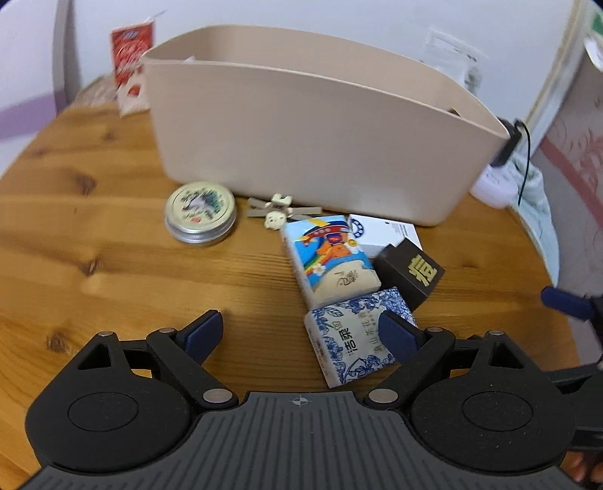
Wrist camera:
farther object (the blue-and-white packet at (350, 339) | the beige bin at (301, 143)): the beige bin
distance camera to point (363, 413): 5.5 centimetres
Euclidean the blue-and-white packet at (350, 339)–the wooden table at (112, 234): 19.4 centimetres
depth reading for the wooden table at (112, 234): 18.9 centimetres
